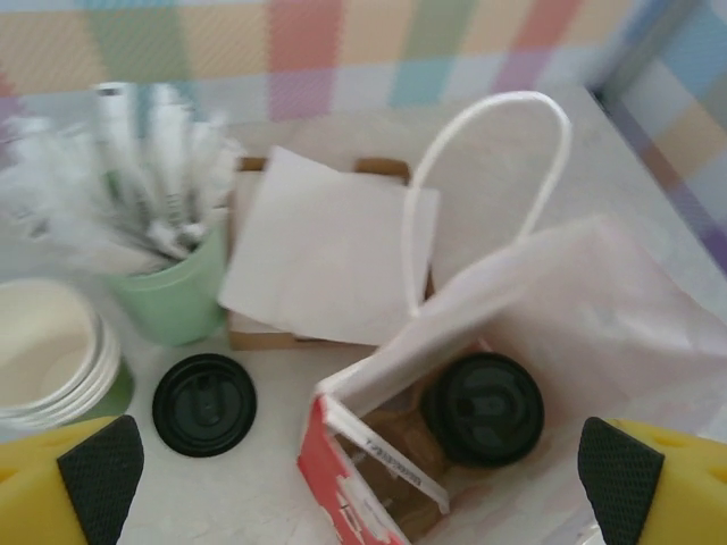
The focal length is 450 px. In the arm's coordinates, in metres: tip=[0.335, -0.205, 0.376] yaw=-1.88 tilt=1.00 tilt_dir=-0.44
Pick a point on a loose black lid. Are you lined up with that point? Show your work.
Loose black lid: pixel (205, 404)
Going straight down, the gripper lands at: (280, 515)
Error right in the picture ≈ -0.077 m
Error up in the picture ≈ 0.090 m
Picture right, in the arm's axes = (cos(yaw), sin(yaw)) = (cos(-1.88), sin(-1.88)) = (-0.304, -0.953)
Picture up, in the arm's axes = (-sin(yaw), cos(yaw)) = (0.953, -0.304)
Move = error right * picture right + error up * picture up = -0.077 * (-0.304, -0.953) + 0.090 * (0.953, -0.304) = (0.109, 0.046) m
Goal = tip + move = (0.335, -0.205) + (0.109, 0.046) = (0.444, -0.159) m
Length of the move = sqrt(0.109^2 + 0.046^2) = 0.118 m
Lined up (within 0.02 m)? 0.118 >= 0.02, so no
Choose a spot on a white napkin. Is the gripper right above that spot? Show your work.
White napkin: pixel (324, 250)
Going straight down, the gripper lands at: (280, 515)
Error right in the picture ≈ 0.024 m
Error up in the picture ≈ 0.248 m
Picture right, in the arm's axes = (cos(yaw), sin(yaw)) = (cos(-1.88), sin(-1.88)) = (-0.304, -0.953)
Picture up, in the arm's axes = (-sin(yaw), cos(yaw)) = (0.953, -0.304)
Move = error right * picture right + error up * picture up = 0.024 * (-0.304, -0.953) + 0.248 * (0.953, -0.304) = (0.229, -0.098) m
Goal = tip + move = (0.335, -0.205) + (0.229, -0.098) = (0.564, -0.303) m
Length of the move = sqrt(0.229^2 + (-0.098)^2) = 0.249 m
Lined up (within 0.02 m)? 0.249 >= 0.02, so no
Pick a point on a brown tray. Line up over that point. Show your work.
Brown tray: pixel (256, 336)
Going straight down, the gripper lands at: (280, 515)
Error right in the picture ≈ -0.036 m
Error up in the picture ≈ 0.150 m
Picture right, in the arm's axes = (cos(yaw), sin(yaw)) = (cos(-1.88), sin(-1.88)) = (-0.304, -0.953)
Picture up, in the arm's axes = (-sin(yaw), cos(yaw)) = (0.953, -0.304)
Move = error right * picture right + error up * picture up = -0.036 * (-0.304, -0.953) + 0.150 * (0.953, -0.304) = (0.154, -0.011) m
Goal = tip + move = (0.335, -0.205) + (0.154, -0.011) = (0.489, -0.216) m
Length of the move = sqrt(0.154^2 + (-0.011)^2) = 0.154 m
Lined up before the move (within 0.02 m)? 0.154 >= 0.02, so no
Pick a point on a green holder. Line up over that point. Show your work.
Green holder: pixel (170, 298)
Going straight down, the gripper lands at: (280, 515)
Error right in the picture ≈ -0.103 m
Error up in the picture ≈ 0.148 m
Picture right, in the arm's axes = (cos(yaw), sin(yaw)) = (cos(-1.88), sin(-1.88)) = (-0.304, -0.953)
Picture up, in the arm's axes = (-sin(yaw), cos(yaw)) = (0.953, -0.304)
Move = error right * picture right + error up * picture up = -0.103 * (-0.304, -0.953) + 0.148 * (0.953, -0.304) = (0.172, 0.053) m
Goal = tip + move = (0.335, -0.205) + (0.172, 0.053) = (0.507, -0.152) m
Length of the move = sqrt(0.172^2 + 0.053^2) = 0.180 m
Lined up before the move (within 0.02 m)? 0.180 >= 0.02, so no
